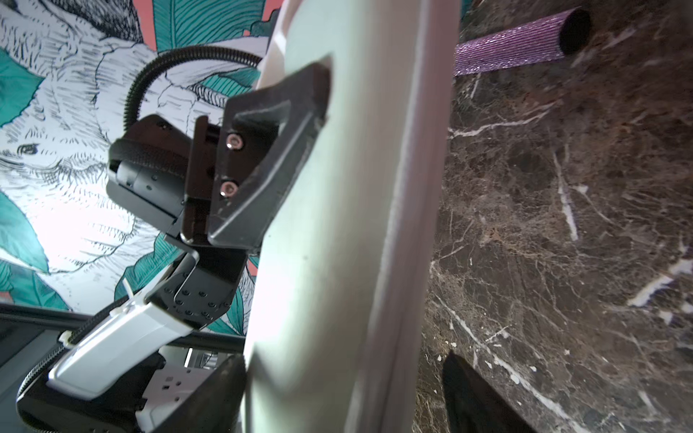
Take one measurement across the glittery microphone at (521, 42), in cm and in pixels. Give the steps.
Actual size ≈ 3.9 cm
Edges: (516, 27), (528, 63)
Size in pixels = sqrt((528 - 516)^2 + (63 - 27)^2) = 38 px
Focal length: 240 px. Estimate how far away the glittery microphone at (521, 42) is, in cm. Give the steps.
Depth = focal length * actual size / size in pixels = 240 * 3.9 / 38 = 24.6 cm
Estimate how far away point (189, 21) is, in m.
0.419
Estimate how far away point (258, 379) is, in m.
0.082
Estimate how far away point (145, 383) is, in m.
0.318
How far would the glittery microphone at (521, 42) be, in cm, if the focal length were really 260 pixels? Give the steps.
Depth = focal length * actual size / size in pixels = 260 * 3.9 / 38 = 26.7 cm
